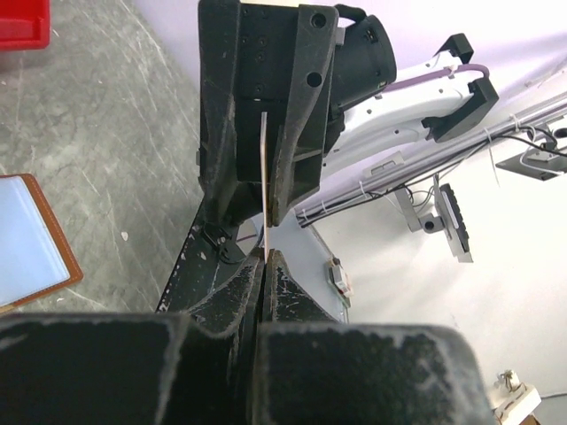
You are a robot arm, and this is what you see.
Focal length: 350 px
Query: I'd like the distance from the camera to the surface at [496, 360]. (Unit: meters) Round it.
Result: About 1.31 m
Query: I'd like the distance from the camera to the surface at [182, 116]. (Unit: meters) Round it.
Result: About 0.60 m
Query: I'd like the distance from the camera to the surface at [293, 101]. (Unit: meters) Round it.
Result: About 0.17 m
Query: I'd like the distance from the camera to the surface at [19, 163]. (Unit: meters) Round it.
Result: About 0.31 m
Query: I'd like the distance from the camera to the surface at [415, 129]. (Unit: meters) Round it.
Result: About 0.46 m
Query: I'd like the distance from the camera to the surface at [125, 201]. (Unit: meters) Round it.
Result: About 0.40 m
